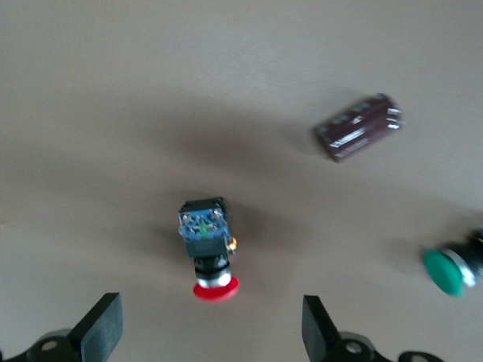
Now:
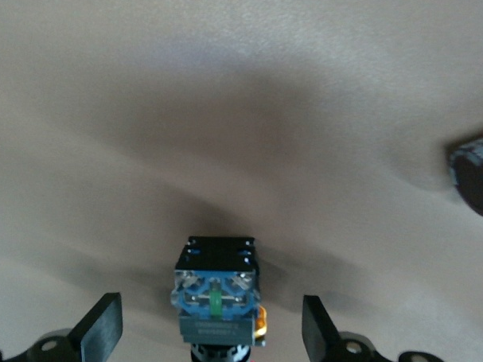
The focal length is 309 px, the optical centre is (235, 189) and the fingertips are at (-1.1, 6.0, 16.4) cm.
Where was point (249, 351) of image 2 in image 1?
[228, 262]
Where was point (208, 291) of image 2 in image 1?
[198, 224]
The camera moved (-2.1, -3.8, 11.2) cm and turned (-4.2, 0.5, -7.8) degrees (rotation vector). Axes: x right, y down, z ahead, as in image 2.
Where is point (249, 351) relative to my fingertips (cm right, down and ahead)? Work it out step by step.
Match in image 1: (228, 262)
Lens distortion: small
Without the rotation = (228, 262) rotated by (4.2, -0.5, 7.8) degrees = (217, 237)
Disparity in y = 237 - 351 = -114 px
Pixels from centre = 237 - 189 = 48 px
Depth = (focal length × move down - pixels from centre × move ahead) / disparity = (309 × (-3.8) - 48 × 11.2) / (-114) = (-1174.2 - 537.6) / (-114) = -1711.8 / (-114) = 15.0 cm
Right of the camera = (x - centre x) × depth / focal length = (249 - 235) × 15.0 / 309 = 0.7 cm
Down from the camera = (y - centre y) × depth / focal length = (351 - 189) × 15.0 / 309 = 7.9 cm
Offset = (right, down, depth) - fingertips = (0.7, 7.9, 15.0) - (-1.1, 6.0, 16.4) = (1.8, 1.9, -1.4) cm
Is that point where the fingertips would close? maybe
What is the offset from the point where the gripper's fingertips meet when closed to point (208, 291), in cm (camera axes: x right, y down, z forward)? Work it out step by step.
Match in image 1: (198, 224)
Lens distortion: small
Without the rotation = (198, 224) rotated by (4.2, -0.5, 7.8) degrees = (193, 196)
Disparity in y = 196 - 291 = -95 px
Pixels from centre = 196 - 189 = 7 px
Depth = (focal length × move down - pixels from centre × move ahead) / disparity = (309 × (-3.8) - 7 × 11.2) / (-95) = (-1174.2 - 78.4) / (-95) = -1252.6 / (-95) = 13.2 cm
Right of the camera = (x - centre x) × depth / focal length = (208 - 235) × 13.2 / 309 = -1.2 cm
Down from the camera = (y - centre y) × depth / focal length = (291 - 189) × 13.2 / 309 = 4.4 cm
Offset = (right, down, depth) - fingertips = (-1.2, 4.4, 13.2) - (-1.1, 6.0, 16.4) = (-0.1, -1.6, -3.2) cm
Is that point where the fingertips would close? no
